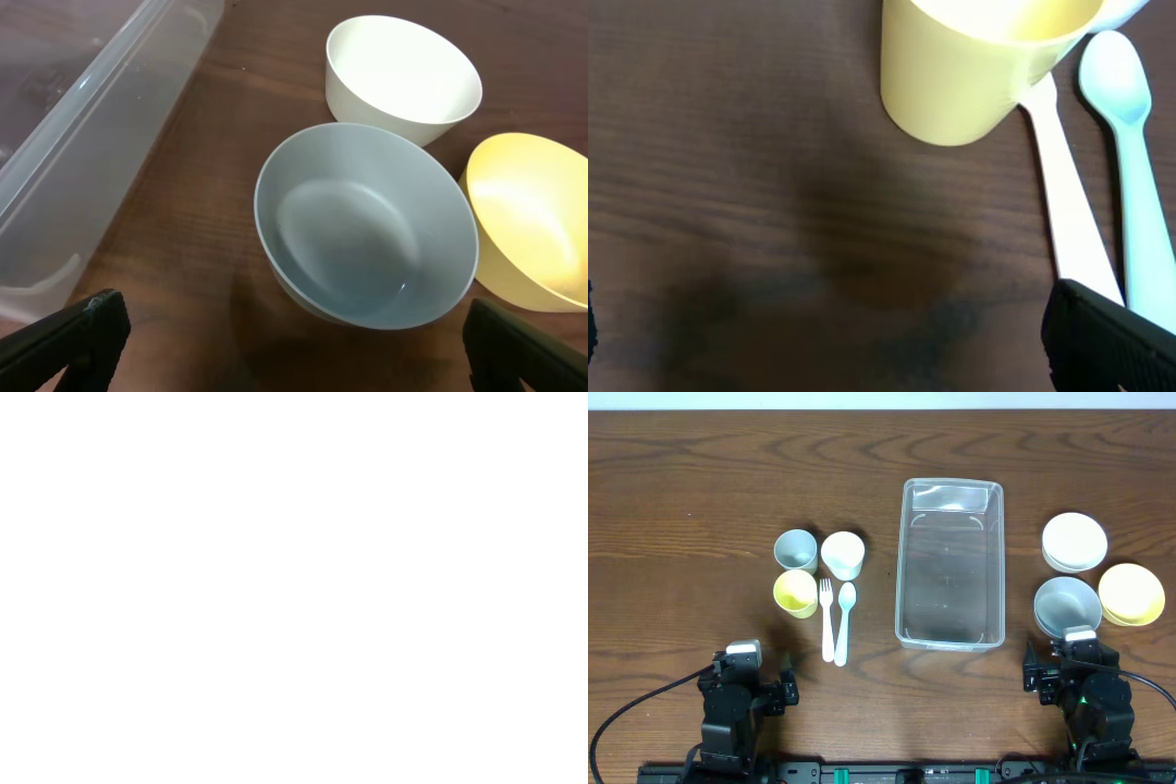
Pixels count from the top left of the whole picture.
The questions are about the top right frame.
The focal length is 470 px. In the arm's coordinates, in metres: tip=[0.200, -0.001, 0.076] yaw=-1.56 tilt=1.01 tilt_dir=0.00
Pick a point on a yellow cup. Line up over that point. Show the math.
Yellow cup: at (984, 15)
Where the gripper would land: (803, 360)
Gap right in the picture ≈ 0.080 m
Gap up in the picture ≈ 0.139 m
Picture right, in the arm's axes = (cos(yaw), sin(yaw)) = (cos(-1.56), sin(-1.56)) = (0.011, -1.000)
Picture up, in the arm's axes = (-sin(yaw), cos(yaw)) = (1.000, 0.011)
Move = gap right * picture right + gap up * picture up = 0.080 * (0.011, -1.000) + 0.139 * (1.000, 0.011) = (0.140, -0.078) m
Target = tip + move = (0.200, -0.001) + (0.140, -0.078) = (0.340, -0.079) m
Length of the move = sqrt(0.140^2 + (-0.078)^2) = 0.160 m
Already lined up (within 0.02 m)? 0.160 >= 0.02, so no
